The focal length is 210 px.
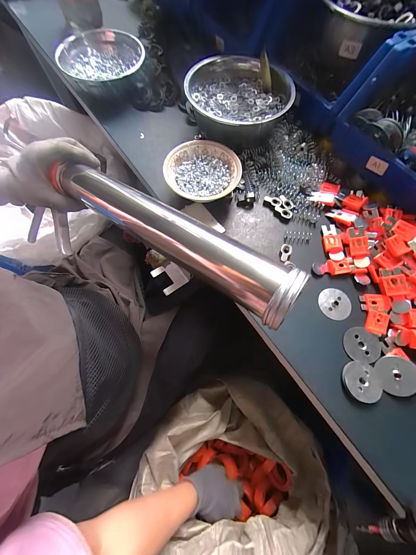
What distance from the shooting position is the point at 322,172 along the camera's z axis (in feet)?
1.229

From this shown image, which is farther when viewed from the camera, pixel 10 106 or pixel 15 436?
pixel 10 106

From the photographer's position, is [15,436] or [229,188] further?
[229,188]

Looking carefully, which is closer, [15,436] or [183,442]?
[15,436]

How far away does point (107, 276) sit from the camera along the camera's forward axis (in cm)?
48.9

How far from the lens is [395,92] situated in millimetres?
321

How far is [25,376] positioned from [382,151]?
0.538 metres

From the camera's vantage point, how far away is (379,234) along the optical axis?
1.083 feet

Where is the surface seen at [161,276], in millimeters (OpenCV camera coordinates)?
(-190, -2, 876)

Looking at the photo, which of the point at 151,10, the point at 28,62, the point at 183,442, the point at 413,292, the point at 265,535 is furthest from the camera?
the point at 28,62

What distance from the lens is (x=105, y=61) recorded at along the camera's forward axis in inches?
17.58

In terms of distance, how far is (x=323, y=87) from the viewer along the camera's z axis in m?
0.462

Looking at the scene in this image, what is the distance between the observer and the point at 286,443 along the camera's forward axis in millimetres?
463

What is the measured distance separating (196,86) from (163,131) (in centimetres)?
9.7

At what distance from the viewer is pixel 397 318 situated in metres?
0.300

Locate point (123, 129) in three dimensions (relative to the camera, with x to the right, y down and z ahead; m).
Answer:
(-0.166, -0.291, 0.422)

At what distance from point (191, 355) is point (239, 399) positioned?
8.89 inches

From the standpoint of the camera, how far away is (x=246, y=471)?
1.706 ft

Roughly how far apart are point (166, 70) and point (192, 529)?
0.921 metres

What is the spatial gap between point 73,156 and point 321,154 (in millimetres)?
406

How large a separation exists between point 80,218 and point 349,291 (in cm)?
53.0

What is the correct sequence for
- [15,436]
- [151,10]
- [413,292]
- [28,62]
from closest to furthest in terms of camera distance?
[15,436], [413,292], [151,10], [28,62]

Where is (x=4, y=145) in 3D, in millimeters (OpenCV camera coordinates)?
(-486, -317, 513)
